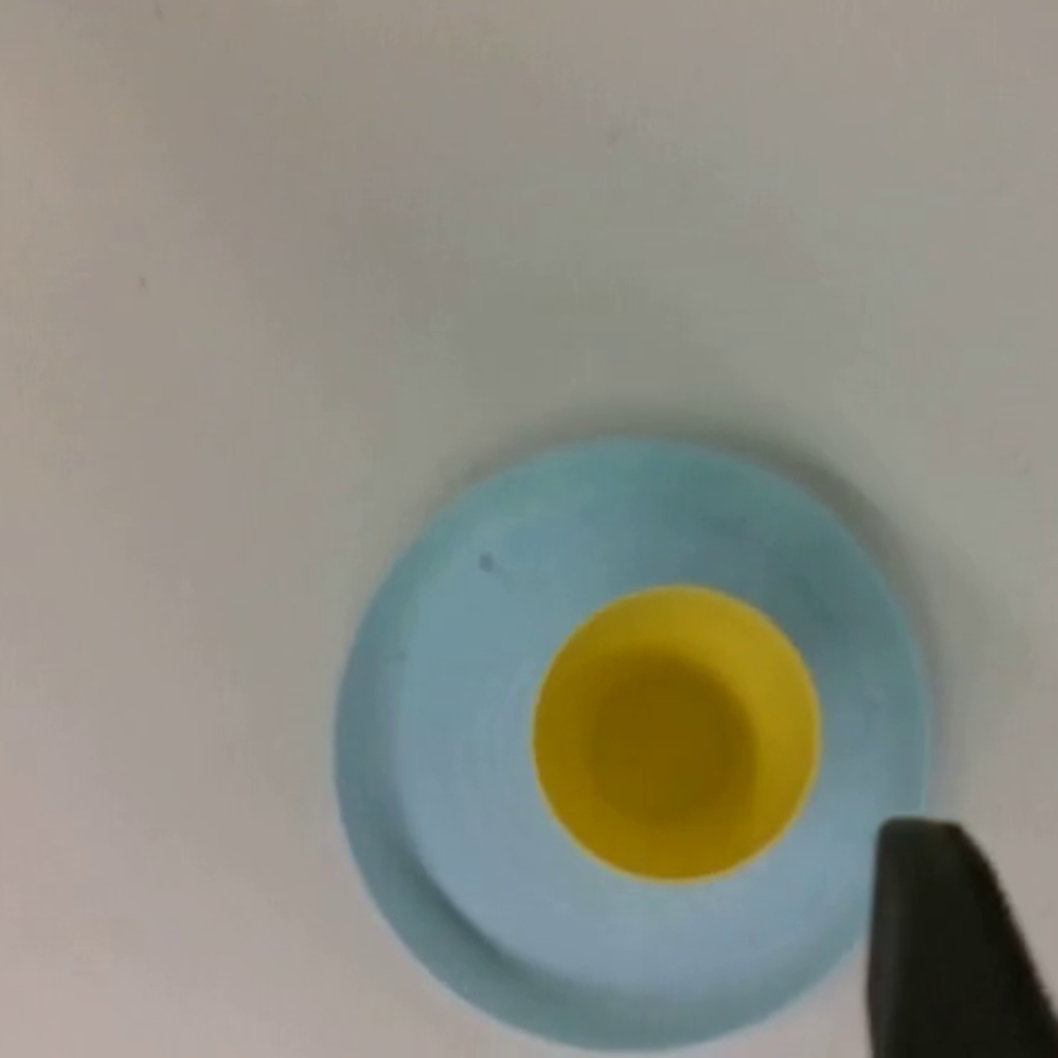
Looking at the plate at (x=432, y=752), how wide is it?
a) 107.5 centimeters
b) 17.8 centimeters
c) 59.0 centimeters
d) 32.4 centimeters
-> b
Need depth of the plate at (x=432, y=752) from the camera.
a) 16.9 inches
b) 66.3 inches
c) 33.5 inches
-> a
